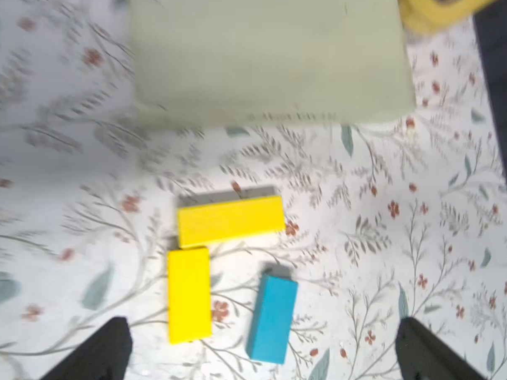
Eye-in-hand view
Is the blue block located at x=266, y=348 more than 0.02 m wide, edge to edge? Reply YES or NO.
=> YES
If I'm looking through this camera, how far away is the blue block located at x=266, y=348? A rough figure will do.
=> Somewhere near 22 cm.
